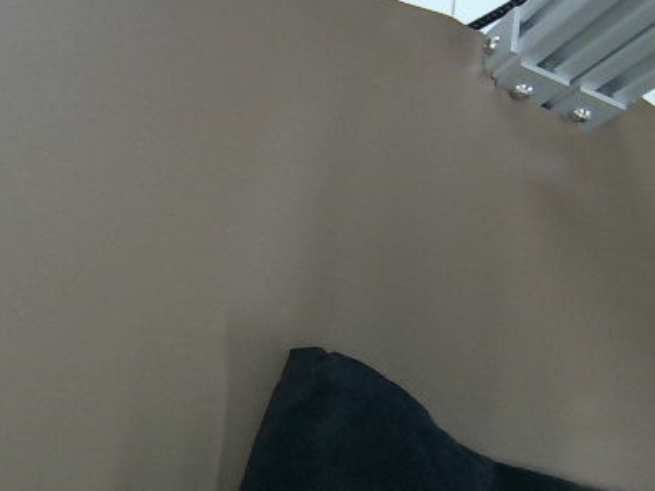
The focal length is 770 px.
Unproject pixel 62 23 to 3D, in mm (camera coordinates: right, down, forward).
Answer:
(-100, -84, 282)

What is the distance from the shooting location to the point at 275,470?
264 mm

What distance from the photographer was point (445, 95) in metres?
0.347

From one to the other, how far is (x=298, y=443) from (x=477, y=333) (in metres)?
0.094

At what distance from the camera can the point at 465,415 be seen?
1.008ft

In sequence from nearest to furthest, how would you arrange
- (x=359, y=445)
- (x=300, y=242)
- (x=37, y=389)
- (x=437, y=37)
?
(x=37, y=389)
(x=359, y=445)
(x=300, y=242)
(x=437, y=37)

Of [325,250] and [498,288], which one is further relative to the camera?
[498,288]

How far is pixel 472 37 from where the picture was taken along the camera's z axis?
36.0cm

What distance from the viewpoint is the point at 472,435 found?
1.004ft

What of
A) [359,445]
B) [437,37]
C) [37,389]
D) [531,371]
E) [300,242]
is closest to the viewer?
[37,389]

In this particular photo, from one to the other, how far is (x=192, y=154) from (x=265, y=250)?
4.6 cm

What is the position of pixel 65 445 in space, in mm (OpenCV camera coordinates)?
(-84, 64, 240)

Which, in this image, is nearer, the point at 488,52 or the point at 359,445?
the point at 359,445

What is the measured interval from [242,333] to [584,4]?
18.3 centimetres

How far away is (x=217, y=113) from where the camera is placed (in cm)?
29.9

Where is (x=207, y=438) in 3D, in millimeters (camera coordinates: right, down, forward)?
(-41, 66, 261)

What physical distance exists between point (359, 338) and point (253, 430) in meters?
0.056

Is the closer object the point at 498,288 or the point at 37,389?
the point at 37,389

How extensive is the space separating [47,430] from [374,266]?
13.8cm

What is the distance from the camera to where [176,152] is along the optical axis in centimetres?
28.7

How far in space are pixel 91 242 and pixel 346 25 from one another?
15.0 cm

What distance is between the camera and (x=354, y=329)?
0.297 meters

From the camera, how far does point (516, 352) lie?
0.326m
